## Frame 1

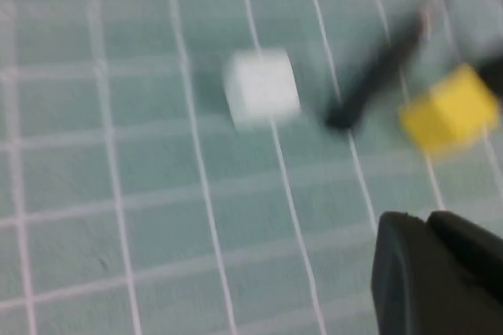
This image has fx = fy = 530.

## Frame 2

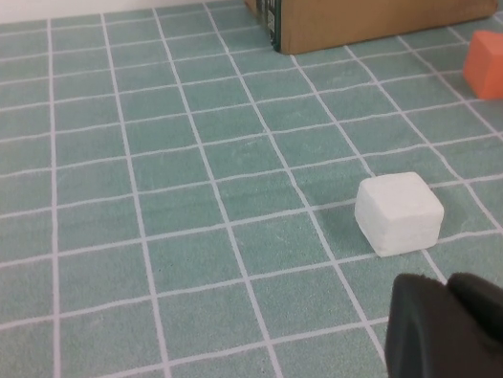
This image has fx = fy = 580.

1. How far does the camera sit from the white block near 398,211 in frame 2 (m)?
0.31 m
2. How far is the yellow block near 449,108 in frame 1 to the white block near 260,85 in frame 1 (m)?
0.12 m
